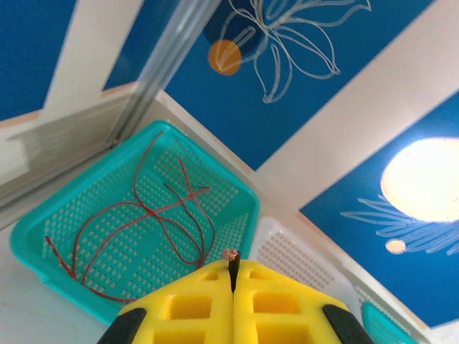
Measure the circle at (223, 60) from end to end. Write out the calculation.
Physical size ≈ 5.8 cm
Endpoints: (221, 73), (228, 40)
Size in pixels = √((228 − 221)² + (73 − 40)²) = 34 px
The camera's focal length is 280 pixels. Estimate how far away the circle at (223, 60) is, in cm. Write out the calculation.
Depth = focal length × physical size ÷ size in pixels = 280 × 5.8 ÷ 34 = 47.8 cm
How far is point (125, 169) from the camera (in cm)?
46.7
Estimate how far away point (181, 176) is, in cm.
57.6
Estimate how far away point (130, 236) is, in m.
0.454
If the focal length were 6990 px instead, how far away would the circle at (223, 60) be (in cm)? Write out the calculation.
Depth = focal length × physical size ÷ size in pixels = 6990 × 5.8 ÷ 34 = 1192.4 cm
